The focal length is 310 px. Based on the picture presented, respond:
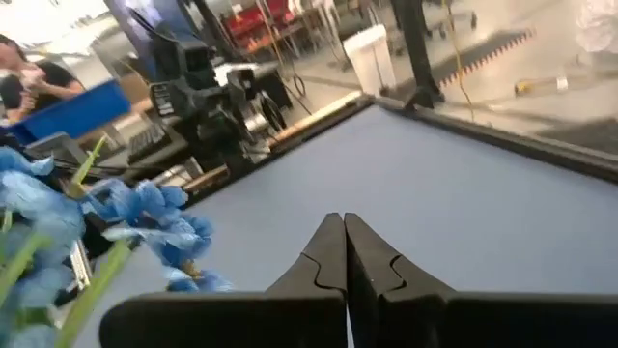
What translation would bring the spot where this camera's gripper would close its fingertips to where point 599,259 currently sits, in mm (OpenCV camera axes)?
(240, 54, 161)

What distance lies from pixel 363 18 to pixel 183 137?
475.1cm

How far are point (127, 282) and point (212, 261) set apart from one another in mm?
186

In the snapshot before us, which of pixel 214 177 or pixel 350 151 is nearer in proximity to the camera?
pixel 350 151

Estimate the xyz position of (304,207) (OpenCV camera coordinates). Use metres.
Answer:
(-0.014, 0.052, 0.533)

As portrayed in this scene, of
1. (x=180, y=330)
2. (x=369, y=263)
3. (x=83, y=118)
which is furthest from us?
(x=83, y=118)

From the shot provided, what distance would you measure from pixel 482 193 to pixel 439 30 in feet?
15.485

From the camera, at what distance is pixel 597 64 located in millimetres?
2328

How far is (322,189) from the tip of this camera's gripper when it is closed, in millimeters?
450

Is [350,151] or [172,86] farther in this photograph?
[350,151]

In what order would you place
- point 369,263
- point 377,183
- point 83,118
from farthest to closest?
point 83,118, point 377,183, point 369,263

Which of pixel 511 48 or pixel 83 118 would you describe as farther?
pixel 511 48

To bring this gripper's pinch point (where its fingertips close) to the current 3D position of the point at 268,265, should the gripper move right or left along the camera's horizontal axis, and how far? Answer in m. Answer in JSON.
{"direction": "left", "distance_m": 0.073}

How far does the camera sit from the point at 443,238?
0.359m

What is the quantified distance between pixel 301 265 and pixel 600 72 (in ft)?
10.047

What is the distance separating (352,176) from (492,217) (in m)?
0.247

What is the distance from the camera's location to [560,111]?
79.52 inches

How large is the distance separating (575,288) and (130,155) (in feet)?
3.849

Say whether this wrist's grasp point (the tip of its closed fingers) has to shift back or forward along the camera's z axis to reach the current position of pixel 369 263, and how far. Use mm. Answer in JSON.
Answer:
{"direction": "back", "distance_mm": 38}

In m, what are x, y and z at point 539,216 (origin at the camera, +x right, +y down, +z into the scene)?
(0.242, 0.042, 0.332)

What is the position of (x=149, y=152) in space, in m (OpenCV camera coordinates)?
(-0.562, -0.084, 1.071)

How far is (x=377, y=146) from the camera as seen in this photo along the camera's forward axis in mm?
616

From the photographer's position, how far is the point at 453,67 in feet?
10.908

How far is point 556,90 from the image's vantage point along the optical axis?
7.352 ft

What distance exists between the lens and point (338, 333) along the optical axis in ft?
0.119

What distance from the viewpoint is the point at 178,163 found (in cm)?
105.1

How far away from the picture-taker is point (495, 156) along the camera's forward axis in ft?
1.461
